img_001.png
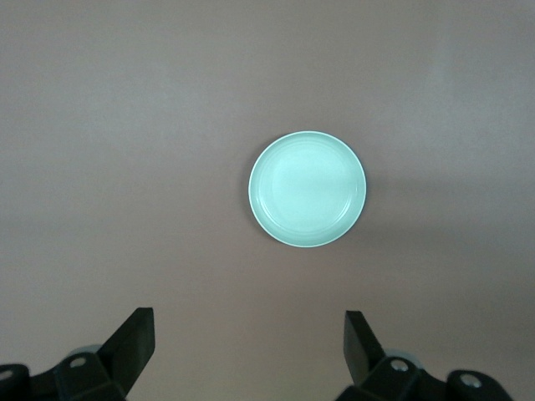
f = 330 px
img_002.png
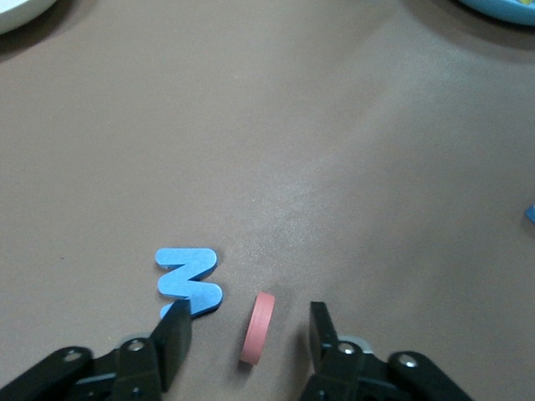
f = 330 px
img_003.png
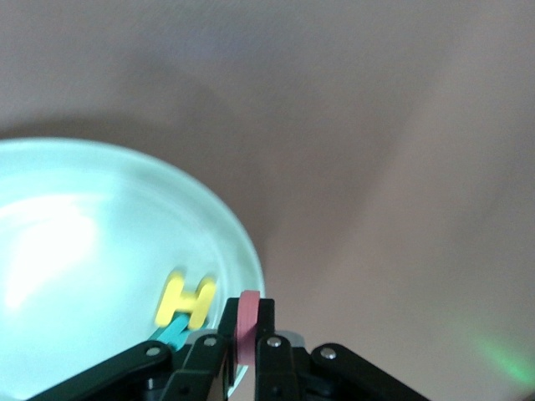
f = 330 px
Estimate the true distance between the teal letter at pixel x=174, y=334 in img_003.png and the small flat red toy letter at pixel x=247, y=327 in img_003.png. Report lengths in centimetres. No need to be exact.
About 9 centimetres.

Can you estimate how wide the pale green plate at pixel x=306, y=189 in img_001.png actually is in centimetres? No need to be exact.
About 20 centimetres.

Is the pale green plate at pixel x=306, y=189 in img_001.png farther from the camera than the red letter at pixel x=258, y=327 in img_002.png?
Yes.

